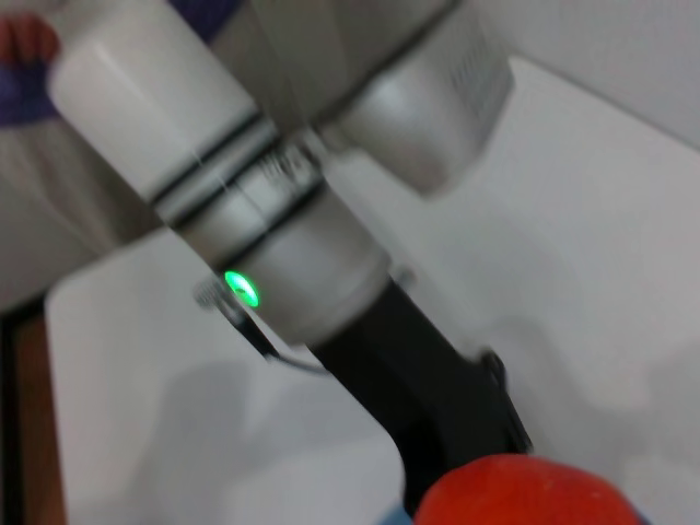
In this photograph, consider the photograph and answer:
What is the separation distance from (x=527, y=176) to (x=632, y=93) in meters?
0.11

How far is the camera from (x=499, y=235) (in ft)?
1.87

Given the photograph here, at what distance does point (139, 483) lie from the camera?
0.50 m

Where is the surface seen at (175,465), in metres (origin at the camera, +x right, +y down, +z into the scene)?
(-0.136, 0.151, 0.501)

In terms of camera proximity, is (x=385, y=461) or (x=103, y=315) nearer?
(x=385, y=461)

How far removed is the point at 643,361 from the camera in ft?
1.48

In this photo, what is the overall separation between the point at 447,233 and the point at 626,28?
8.67 inches

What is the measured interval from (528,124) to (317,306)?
45.1 cm

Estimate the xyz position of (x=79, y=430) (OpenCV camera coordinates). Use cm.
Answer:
(-23.2, 13.9, 55.7)

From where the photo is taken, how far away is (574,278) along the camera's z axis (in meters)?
0.52

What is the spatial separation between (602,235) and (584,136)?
0.14 meters

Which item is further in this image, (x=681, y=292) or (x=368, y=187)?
(x=368, y=187)

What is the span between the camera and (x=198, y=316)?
0.61 m

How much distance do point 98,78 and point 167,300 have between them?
1.315 ft

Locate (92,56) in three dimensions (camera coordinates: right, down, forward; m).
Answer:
(-0.104, -0.082, 0.262)

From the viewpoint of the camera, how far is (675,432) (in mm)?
412

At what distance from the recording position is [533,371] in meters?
0.47

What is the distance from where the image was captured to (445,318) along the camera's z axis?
0.52 metres

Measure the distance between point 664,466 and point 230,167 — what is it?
1.025ft

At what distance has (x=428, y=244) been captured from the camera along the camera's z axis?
1.926ft

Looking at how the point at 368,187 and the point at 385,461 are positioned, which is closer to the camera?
the point at 385,461
